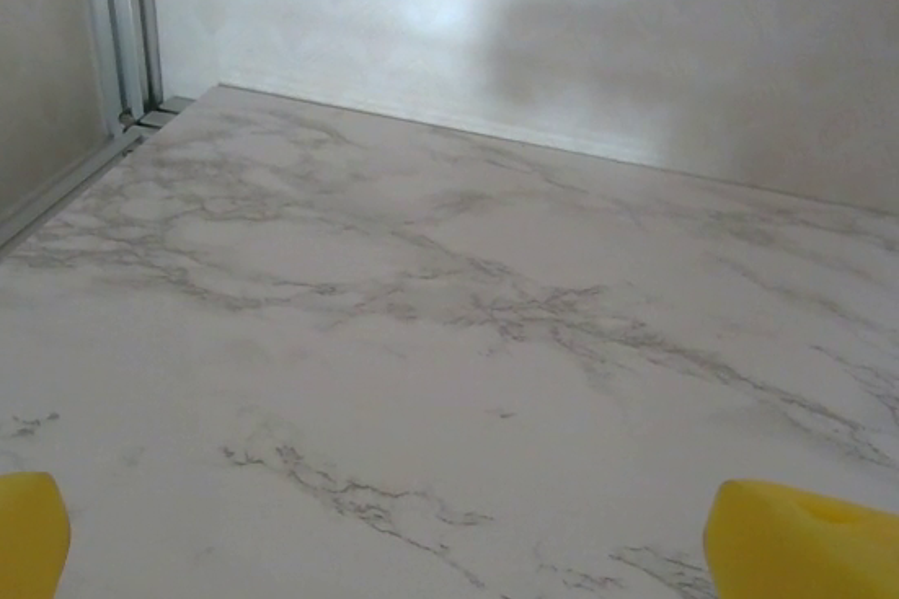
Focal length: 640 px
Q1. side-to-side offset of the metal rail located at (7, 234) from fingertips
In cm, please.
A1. left 20.7 centimetres

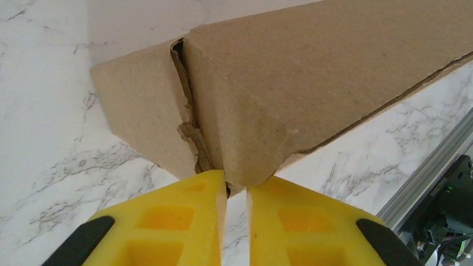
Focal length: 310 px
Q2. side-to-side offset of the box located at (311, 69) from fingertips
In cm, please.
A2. right 2.0 centimetres

